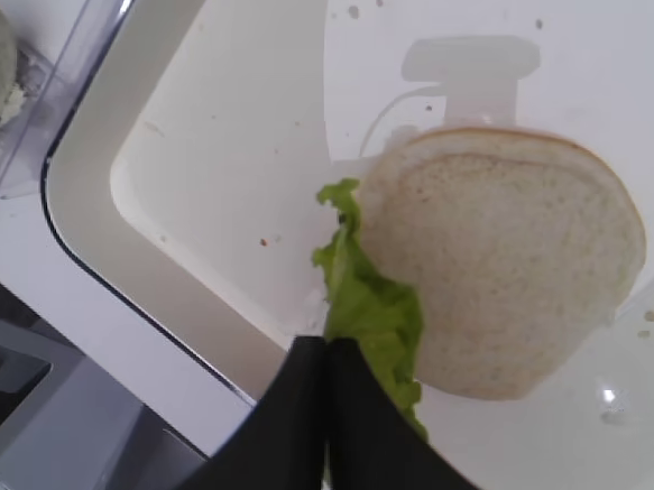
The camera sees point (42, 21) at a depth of 19.9 centimetres.
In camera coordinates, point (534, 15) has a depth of 15.9 centimetres.
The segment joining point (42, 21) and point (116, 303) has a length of 11.2 centimetres.
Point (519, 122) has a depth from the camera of 16.9 centimetres.
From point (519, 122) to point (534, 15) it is 3.1 centimetres.
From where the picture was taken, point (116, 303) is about 23.2 centimetres away.
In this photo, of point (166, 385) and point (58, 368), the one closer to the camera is point (166, 385).
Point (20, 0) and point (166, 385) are 16.1 centimetres apart.
